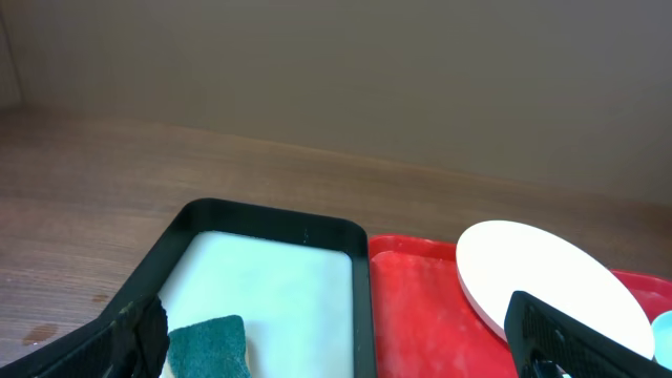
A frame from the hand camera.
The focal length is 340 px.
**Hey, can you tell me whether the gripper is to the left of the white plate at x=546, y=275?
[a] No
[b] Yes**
[b]

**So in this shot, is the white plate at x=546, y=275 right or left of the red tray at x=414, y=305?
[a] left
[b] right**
[b]

